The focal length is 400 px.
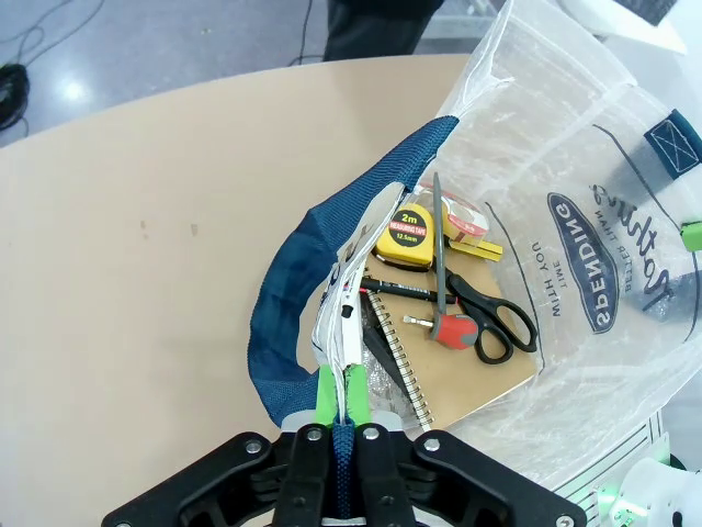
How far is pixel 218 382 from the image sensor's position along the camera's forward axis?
13.61 inches

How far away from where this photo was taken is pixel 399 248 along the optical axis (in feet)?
1.139

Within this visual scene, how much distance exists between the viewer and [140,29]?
1393 mm

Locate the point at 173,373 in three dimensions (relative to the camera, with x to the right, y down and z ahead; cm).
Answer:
(-15.7, 9.4, 33.9)

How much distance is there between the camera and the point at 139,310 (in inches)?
13.56

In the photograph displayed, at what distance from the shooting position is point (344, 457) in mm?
105

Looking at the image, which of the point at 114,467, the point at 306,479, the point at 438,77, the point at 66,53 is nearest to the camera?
the point at 306,479

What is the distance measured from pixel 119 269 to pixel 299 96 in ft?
0.892

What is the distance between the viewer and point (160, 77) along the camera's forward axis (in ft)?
4.468

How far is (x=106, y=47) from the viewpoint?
1344mm

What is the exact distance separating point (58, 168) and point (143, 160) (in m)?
0.108

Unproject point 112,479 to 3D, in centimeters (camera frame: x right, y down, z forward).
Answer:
(-22.1, 19.9, 30.1)

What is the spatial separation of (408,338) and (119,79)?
5.347 ft

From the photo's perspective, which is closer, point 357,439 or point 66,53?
point 357,439

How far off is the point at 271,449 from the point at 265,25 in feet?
5.999

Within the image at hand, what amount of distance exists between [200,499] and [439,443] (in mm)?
63

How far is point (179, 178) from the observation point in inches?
14.86

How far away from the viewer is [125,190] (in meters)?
0.364

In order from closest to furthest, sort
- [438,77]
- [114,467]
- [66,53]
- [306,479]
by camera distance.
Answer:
1. [306,479]
2. [114,467]
3. [438,77]
4. [66,53]

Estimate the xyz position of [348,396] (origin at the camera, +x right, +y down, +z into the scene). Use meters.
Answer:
(0.002, 0.040, 0.122)

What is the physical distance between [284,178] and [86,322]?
9.81 inches

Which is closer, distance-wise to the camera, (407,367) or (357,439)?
(357,439)
